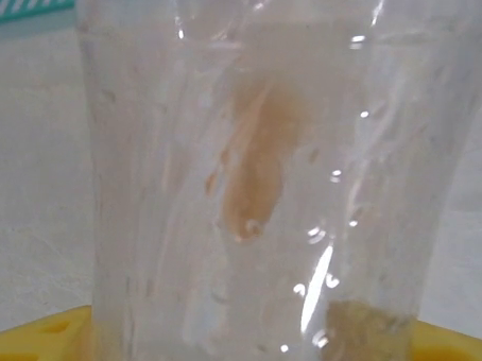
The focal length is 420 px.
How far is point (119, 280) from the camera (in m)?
0.243
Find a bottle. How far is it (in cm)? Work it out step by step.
Location: (288, 66)
Opposite edges: (95, 167), (453, 167)
Size in pixels = 453 - 95 = 358 px
Actual size ≈ 22.6 cm
Depth = focal length * actual size / size in pixels = 420 * 22.6 / 358 = 26.5 cm
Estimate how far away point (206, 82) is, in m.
0.271
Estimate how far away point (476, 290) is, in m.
0.234
